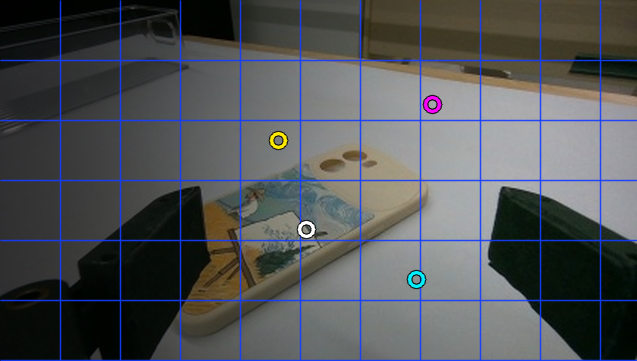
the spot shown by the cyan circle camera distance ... 17.2cm
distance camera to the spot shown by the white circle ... 18.9cm
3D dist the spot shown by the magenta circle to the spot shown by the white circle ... 22.6cm
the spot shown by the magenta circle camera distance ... 34.2cm
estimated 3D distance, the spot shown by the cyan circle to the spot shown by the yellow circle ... 17.1cm
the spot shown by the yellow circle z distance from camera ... 29.1cm
